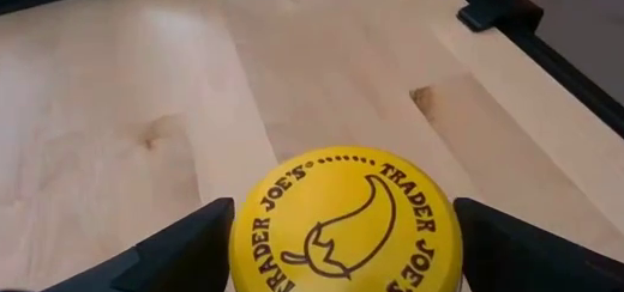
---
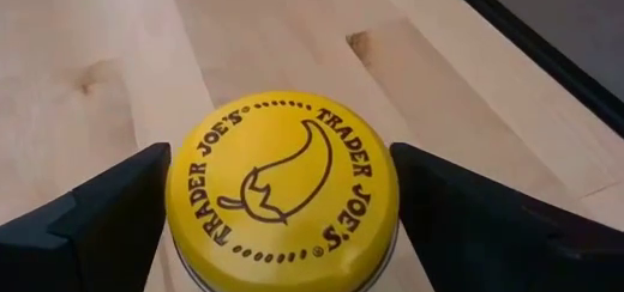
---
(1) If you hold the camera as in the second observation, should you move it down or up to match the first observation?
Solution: up
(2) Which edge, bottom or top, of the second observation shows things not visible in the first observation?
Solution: bottom
